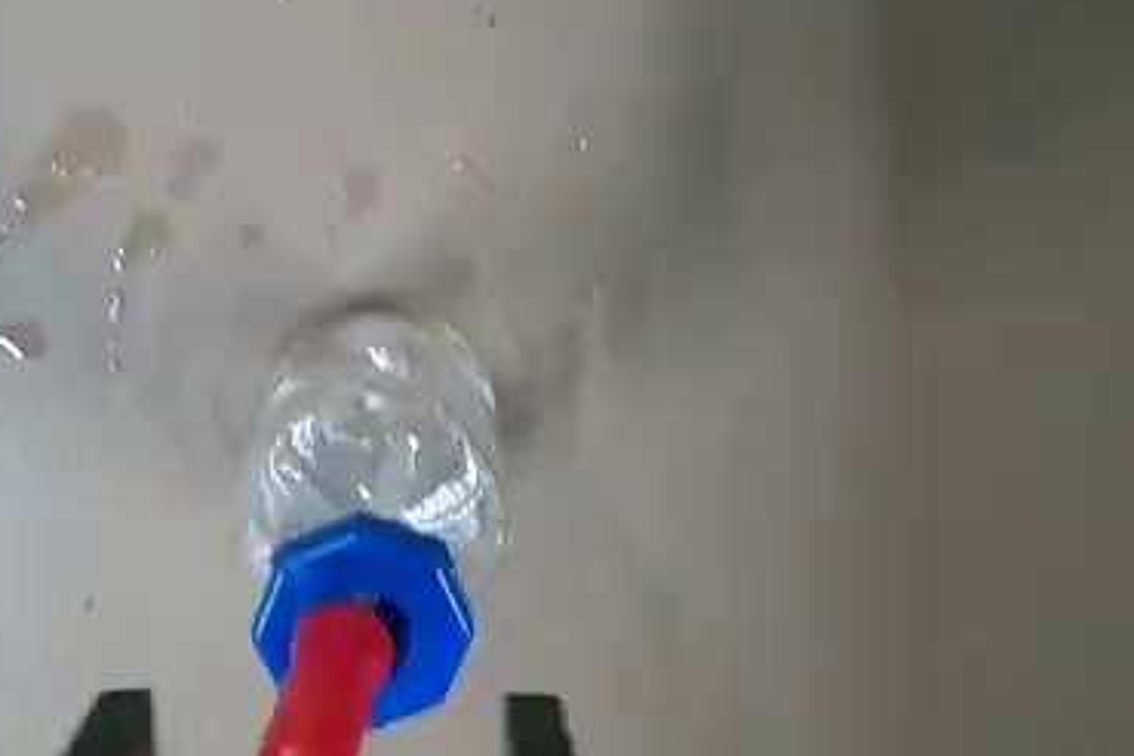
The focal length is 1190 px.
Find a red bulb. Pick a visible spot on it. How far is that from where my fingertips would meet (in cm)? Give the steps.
Where the fingertips would meet: pixel (335, 744), depth ≈ 15.6 cm
Red bulb: pixel (311, 714), depth ≈ 16.4 cm
Forward = object depth - fingertip depth = 16.4 - 15.6 = 0.8 cm
Right of the fingertips ≈ -0.4 cm
Down from the fingertips ≈ -0.1 cm
Distance = √(forward² + right² + down²) = √(0.8² + (-0.4)² + (-0.1)²) = 0.9 cm
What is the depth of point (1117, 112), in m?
0.271
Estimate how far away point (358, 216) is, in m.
0.282
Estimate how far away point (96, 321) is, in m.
0.291
